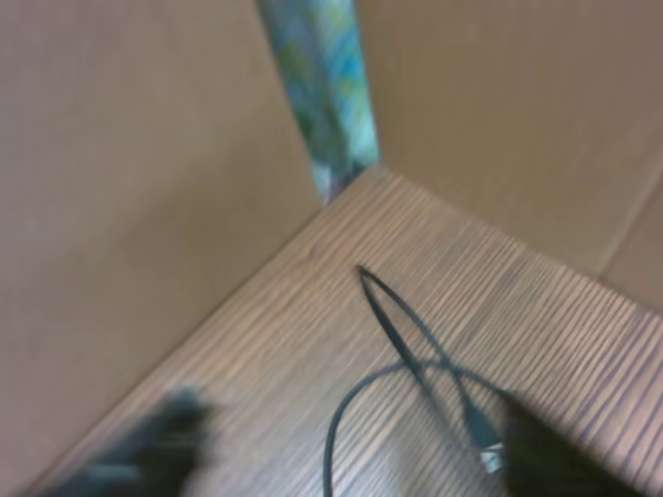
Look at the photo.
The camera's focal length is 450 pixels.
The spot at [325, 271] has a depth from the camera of 38.5cm.
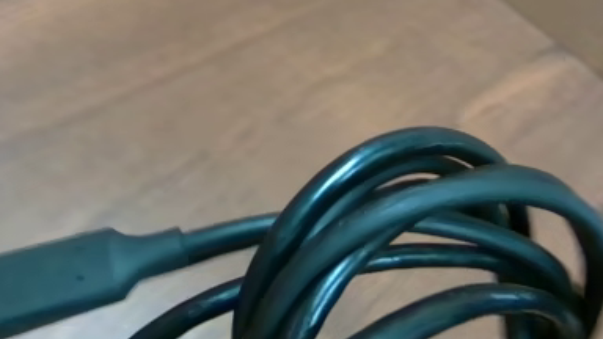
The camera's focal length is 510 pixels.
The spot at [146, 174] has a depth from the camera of 42.1cm.
